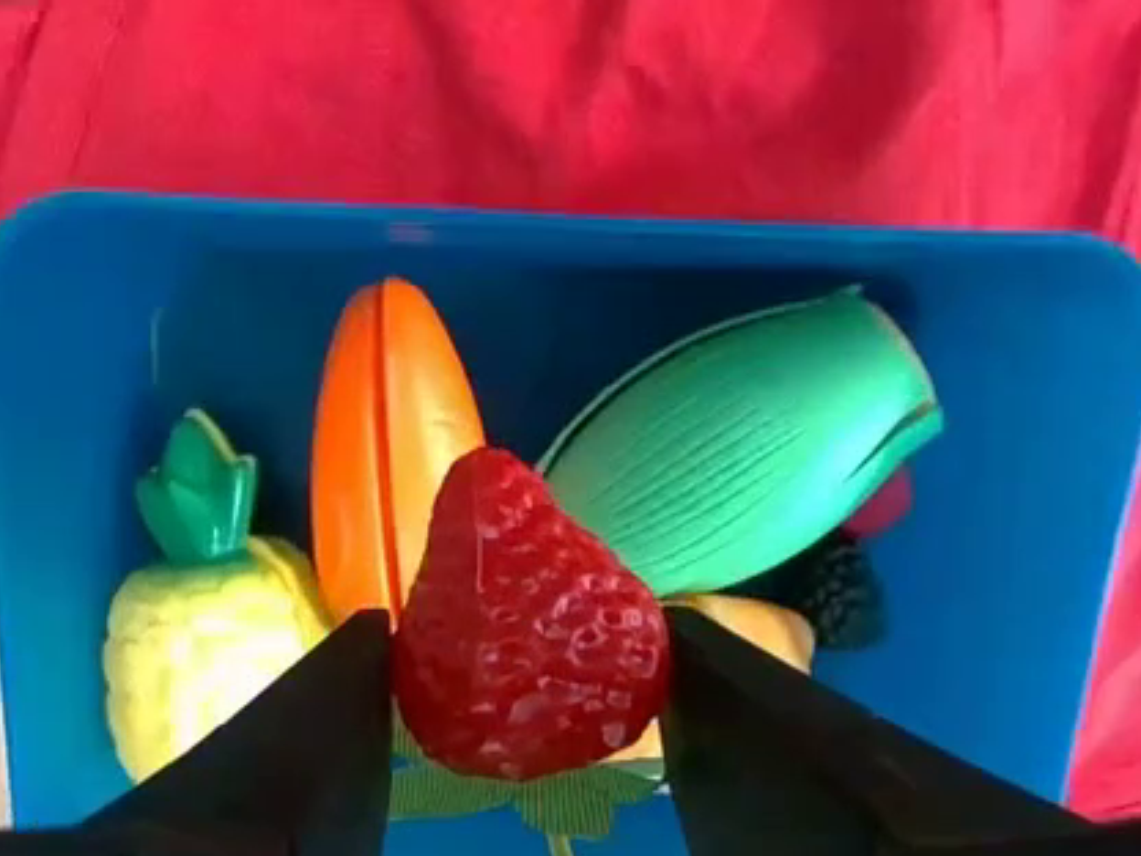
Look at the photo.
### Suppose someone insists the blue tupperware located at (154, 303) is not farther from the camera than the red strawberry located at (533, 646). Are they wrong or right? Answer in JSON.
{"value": "wrong"}

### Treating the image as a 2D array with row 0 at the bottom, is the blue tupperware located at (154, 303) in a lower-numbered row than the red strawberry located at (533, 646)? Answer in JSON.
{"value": "no"}

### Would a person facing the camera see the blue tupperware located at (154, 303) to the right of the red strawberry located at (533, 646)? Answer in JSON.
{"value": "yes"}

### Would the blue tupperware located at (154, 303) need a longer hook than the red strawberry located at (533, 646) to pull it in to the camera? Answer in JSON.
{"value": "yes"}

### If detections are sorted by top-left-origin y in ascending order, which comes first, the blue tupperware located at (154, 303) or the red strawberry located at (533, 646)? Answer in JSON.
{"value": "the blue tupperware"}

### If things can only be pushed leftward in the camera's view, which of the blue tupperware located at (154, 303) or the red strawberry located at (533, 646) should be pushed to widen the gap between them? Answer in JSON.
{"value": "the blue tupperware"}

